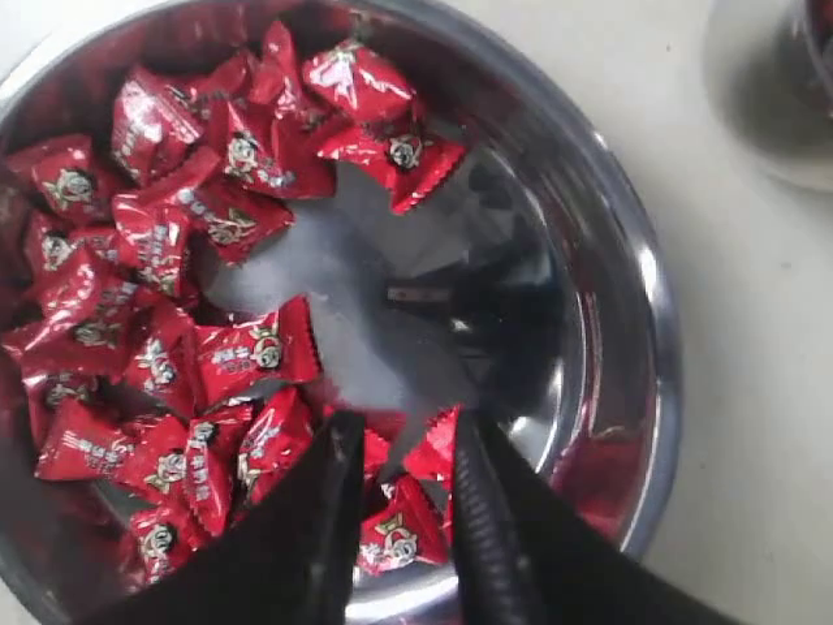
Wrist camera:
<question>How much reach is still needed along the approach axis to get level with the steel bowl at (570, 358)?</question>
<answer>8.2 cm</answer>
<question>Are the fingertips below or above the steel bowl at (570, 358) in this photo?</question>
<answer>Below</answer>
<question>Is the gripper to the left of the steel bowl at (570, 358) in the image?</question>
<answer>Yes</answer>
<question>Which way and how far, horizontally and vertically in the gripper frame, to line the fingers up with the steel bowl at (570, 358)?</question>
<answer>5.1 cm to the right and 2.2 cm down</answer>
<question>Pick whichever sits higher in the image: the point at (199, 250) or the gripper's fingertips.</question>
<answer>The point at (199, 250)</answer>
